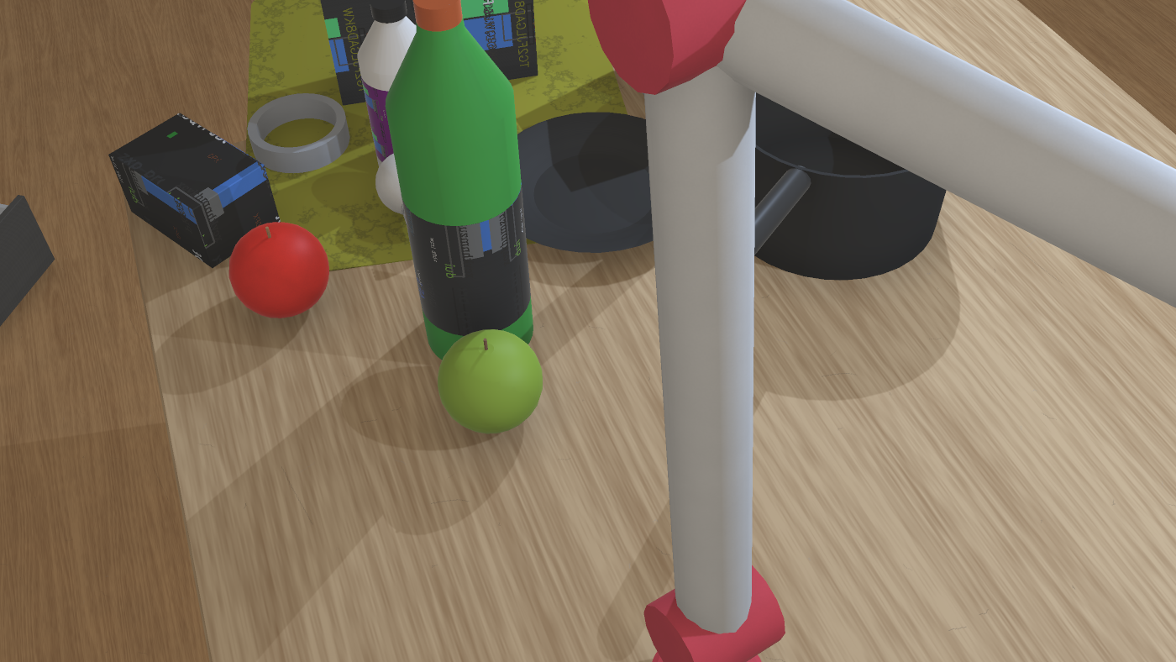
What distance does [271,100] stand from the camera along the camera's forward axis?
3.966ft

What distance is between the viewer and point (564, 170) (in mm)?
1116

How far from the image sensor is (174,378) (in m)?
0.96

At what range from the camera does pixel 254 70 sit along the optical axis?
1246 millimetres

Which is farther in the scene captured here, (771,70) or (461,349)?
(461,349)

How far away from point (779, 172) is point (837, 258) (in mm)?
97

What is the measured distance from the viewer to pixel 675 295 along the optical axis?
0.50 meters

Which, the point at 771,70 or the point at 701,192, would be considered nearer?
the point at 771,70

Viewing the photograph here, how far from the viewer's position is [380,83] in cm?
103.8

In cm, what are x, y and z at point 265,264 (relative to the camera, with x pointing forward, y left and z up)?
(94.8, 25.5, 5.3)

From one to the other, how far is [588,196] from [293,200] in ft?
0.89

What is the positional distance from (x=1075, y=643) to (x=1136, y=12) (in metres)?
2.17

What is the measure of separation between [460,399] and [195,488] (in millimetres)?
210

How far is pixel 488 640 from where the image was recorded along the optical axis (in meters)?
0.80

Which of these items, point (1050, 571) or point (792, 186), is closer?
point (1050, 571)

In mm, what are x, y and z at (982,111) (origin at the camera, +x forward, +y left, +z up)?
(409, -135, 75)

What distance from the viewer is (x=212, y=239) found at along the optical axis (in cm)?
102.7

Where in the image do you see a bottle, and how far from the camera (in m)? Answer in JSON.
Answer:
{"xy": [459, 181], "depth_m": 0.815}
